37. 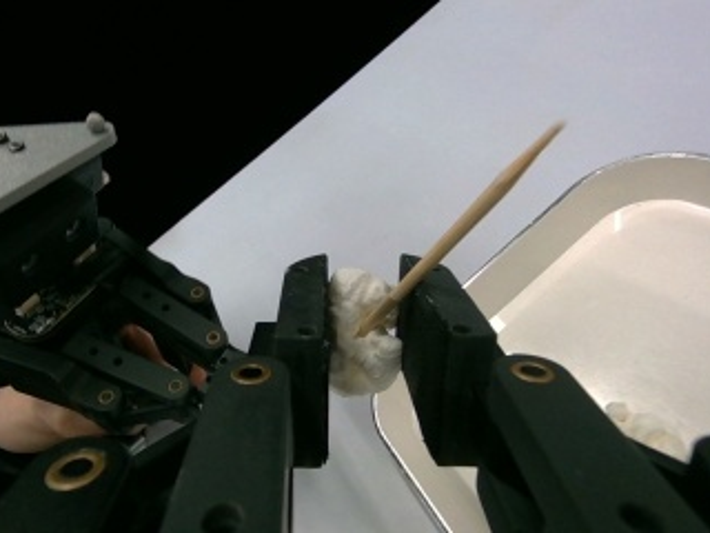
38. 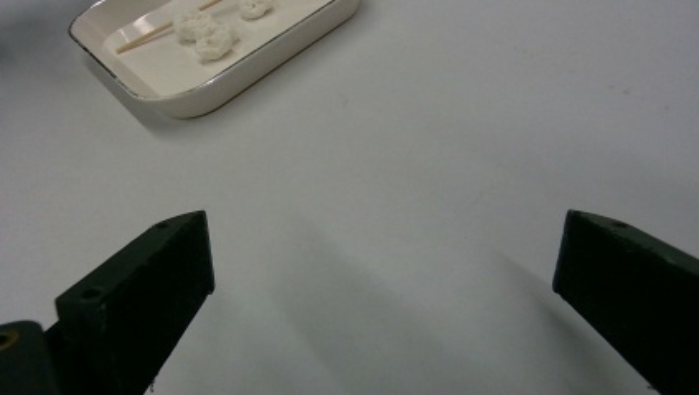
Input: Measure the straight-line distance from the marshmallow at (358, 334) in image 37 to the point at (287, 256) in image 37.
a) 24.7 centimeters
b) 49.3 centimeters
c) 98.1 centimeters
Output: a
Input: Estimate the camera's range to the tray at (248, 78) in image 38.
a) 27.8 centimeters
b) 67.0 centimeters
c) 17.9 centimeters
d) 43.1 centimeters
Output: c
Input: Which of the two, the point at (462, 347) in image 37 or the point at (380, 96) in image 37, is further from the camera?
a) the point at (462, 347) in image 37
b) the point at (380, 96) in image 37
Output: b
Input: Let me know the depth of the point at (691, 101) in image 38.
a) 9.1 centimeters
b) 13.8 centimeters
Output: b
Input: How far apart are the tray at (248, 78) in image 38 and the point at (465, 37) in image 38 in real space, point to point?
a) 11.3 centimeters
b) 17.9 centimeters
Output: a
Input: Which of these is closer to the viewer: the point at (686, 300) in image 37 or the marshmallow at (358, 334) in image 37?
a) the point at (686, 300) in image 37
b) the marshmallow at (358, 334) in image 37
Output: b
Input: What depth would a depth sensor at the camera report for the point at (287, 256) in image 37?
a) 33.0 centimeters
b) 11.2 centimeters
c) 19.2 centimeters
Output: a
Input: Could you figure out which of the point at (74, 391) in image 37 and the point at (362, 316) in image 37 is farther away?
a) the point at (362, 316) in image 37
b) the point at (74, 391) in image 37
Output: b
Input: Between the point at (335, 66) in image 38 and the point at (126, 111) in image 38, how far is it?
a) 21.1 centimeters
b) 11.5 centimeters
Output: b
